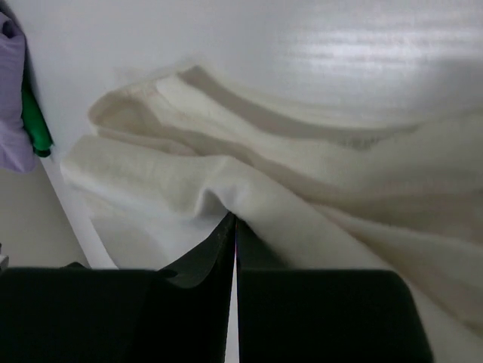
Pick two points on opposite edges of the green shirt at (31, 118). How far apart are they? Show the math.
Real size: about 2.7 cm
Endpoints: (23, 122), (41, 114)
Size in the image = sqrt((41 - 23)^2 + (122 - 114)^2) = 20 px
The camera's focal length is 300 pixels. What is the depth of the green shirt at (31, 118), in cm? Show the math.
Distance = focal length * real size / size in the image = 300 * 2.7 / 20 = 40.5 cm
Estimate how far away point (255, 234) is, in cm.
12.1
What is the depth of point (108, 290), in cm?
3.2
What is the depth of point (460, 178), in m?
0.086
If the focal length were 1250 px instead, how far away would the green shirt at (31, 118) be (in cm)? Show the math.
Distance = focal length * real size / size in the image = 1250 * 2.7 / 20 = 168.8 cm
